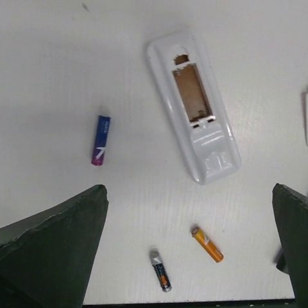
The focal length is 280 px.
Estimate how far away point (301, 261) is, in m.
0.110
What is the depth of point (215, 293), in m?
0.300
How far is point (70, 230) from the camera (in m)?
0.104
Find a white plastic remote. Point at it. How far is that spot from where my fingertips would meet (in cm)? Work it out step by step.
Where the fingertips would meet: pixel (191, 191), depth ≈ 14.9 cm
White plastic remote: pixel (194, 110), depth ≈ 23.6 cm
Ahead = object depth - fingertip depth = 23.6 - 14.9 = 8.7 cm
Right of the fingertips ≈ 0.2 cm
Down from the fingertips ≈ -5.8 cm
Straight-line distance = √(ahead² + right² + down²) = √(8.7² + 0.2² + (-5.8)²) = 10.5 cm
